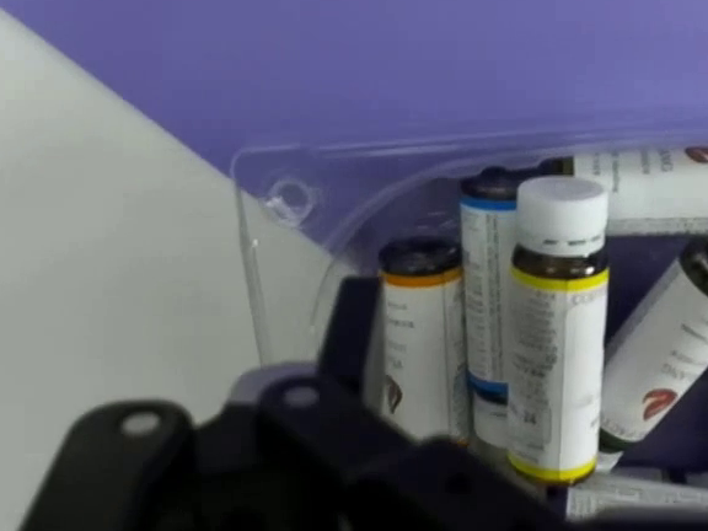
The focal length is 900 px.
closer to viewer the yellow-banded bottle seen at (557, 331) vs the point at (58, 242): the yellow-banded bottle seen at (557, 331)
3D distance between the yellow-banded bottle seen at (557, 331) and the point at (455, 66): 7.9 centimeters
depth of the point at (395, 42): 24.3 centimeters
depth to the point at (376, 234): 26.4 centimeters
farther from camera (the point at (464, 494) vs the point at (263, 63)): the point at (263, 63)
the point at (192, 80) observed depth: 25.9 centimeters
